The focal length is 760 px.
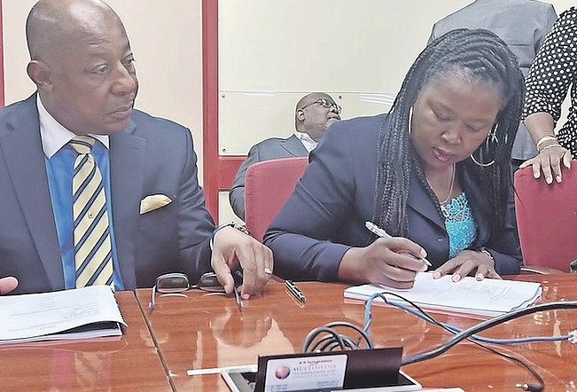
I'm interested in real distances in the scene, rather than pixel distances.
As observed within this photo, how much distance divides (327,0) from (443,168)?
168 centimetres

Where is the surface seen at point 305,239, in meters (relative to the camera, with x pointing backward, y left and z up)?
(-1.55, -0.03, -0.09)

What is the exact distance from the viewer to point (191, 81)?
2.96 meters

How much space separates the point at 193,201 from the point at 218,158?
57.5 inches

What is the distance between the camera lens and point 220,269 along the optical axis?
1.31 metres

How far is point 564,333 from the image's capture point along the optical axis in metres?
1.08

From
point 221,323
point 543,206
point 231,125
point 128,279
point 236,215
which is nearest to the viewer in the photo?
point 221,323

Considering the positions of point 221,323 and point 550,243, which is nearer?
point 221,323

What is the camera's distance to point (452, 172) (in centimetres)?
169

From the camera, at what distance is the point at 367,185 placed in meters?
1.65

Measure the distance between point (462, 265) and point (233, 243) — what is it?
47 cm

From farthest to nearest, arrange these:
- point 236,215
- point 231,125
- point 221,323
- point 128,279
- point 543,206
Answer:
point 231,125 > point 236,215 > point 543,206 > point 128,279 > point 221,323

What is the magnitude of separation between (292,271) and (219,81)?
1685 mm

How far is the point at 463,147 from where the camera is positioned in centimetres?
164

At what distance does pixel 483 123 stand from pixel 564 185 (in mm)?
413

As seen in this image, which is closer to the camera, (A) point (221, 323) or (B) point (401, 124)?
(A) point (221, 323)

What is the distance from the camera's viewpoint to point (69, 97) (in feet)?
4.77

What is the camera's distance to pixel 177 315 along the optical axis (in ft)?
3.78

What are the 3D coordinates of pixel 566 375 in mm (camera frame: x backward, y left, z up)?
(-893, -330, -213)

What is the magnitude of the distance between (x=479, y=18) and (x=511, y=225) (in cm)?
82

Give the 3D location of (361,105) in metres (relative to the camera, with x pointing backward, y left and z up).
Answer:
(-3.24, -0.31, 0.39)

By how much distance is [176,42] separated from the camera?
291 cm

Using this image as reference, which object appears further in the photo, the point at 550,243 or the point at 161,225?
the point at 550,243
